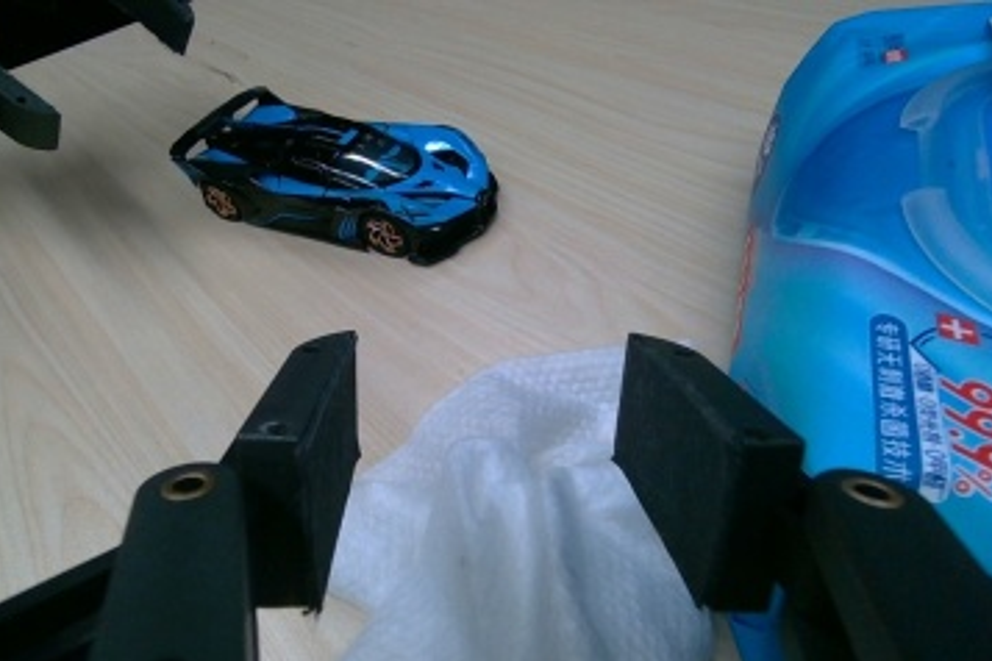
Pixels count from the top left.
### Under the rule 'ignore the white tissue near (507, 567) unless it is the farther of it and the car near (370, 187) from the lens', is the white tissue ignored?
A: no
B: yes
B

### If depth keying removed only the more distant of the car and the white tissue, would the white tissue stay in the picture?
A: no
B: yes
B

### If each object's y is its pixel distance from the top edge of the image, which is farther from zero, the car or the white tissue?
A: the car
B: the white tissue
B

